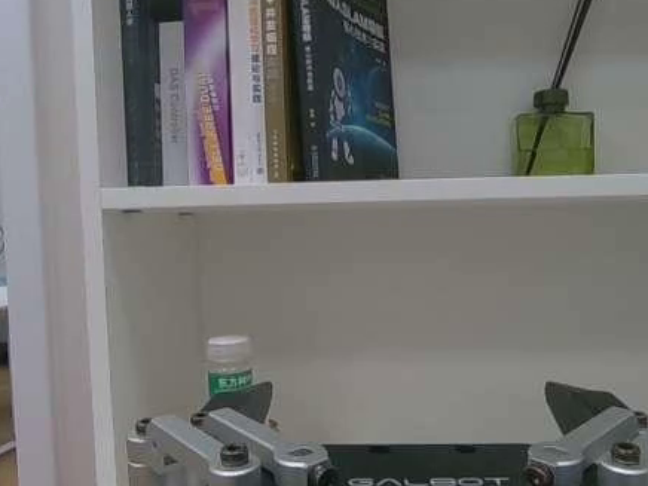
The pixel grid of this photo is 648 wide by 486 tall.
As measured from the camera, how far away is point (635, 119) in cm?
68.6

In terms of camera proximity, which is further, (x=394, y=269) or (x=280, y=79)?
(x=394, y=269)

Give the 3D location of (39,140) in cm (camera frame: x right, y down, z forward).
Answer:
(-36.5, -13.2, 79.4)

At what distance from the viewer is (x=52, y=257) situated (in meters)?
0.80

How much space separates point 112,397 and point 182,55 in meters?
0.33

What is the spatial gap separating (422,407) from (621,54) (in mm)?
502

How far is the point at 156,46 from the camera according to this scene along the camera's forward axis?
59.5 cm

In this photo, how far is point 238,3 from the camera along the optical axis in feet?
1.86

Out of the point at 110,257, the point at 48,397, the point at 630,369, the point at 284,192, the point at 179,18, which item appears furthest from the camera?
the point at 48,397

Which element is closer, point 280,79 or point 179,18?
point 280,79

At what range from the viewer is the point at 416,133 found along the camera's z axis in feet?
2.36

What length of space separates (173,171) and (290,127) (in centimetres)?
13.1

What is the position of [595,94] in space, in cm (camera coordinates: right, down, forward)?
(33.2, -18.2, 69.2)

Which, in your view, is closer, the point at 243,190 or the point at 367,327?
the point at 243,190

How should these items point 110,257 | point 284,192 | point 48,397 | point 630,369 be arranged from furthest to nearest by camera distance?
point 48,397, point 630,369, point 110,257, point 284,192

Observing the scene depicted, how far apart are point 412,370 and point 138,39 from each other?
1.578ft

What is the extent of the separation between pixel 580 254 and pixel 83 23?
1.918ft

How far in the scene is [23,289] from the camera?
2.628ft

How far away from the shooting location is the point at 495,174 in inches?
27.96

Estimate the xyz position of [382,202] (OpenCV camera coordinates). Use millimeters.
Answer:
(54, -36, 531)

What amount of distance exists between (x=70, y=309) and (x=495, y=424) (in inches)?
22.48

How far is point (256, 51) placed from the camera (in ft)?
1.82

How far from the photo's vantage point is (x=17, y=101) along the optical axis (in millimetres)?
793
